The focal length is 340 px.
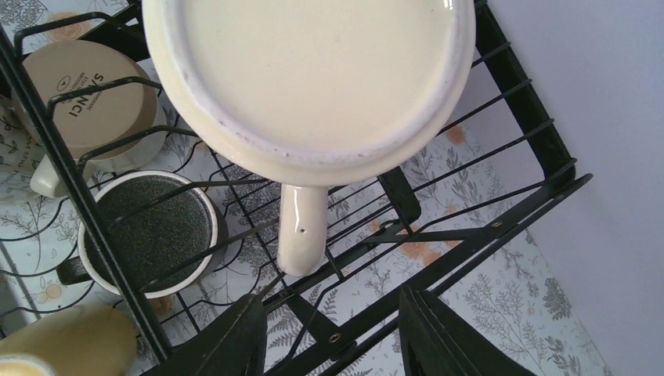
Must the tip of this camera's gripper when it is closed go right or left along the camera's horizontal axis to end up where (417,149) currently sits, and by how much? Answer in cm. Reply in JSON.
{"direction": "right", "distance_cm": 2.5}

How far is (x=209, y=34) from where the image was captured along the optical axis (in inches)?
3.79

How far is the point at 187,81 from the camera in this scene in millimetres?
94

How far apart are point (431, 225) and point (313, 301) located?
0.17m

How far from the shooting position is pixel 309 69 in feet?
0.33

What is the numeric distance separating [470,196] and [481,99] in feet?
0.41

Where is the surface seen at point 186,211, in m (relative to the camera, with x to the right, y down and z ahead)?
(-0.097, 0.014, 0.222)

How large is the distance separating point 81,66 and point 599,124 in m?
0.45

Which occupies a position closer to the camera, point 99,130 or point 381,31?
point 381,31

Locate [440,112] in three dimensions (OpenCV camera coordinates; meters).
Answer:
(0.034, -0.025, 0.108)

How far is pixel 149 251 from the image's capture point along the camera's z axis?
21.4cm

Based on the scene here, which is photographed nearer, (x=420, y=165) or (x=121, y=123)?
(x=121, y=123)

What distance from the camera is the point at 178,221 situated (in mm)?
220

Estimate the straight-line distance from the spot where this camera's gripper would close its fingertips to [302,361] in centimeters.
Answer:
4.5

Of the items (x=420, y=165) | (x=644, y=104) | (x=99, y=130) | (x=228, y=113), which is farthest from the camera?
(x=420, y=165)

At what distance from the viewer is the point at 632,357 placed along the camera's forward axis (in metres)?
0.41

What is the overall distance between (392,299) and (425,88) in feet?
0.28

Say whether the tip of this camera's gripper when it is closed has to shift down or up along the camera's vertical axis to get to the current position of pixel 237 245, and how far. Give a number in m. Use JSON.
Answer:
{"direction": "down", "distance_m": 0.024}

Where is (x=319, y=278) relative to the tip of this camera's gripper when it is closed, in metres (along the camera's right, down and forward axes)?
(-0.016, 0.049, 0.225)

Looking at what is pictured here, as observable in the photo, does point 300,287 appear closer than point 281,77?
No

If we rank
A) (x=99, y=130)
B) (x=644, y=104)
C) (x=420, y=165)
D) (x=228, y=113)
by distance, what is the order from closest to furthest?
(x=228, y=113)
(x=99, y=130)
(x=644, y=104)
(x=420, y=165)

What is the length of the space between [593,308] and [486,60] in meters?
0.41

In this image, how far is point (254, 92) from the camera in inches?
3.88

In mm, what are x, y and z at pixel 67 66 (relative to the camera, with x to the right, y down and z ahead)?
(-197, -93, 247)

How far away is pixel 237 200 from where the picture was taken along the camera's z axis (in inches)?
14.17

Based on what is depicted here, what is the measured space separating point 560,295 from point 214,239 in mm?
463

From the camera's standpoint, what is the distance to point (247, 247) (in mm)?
358
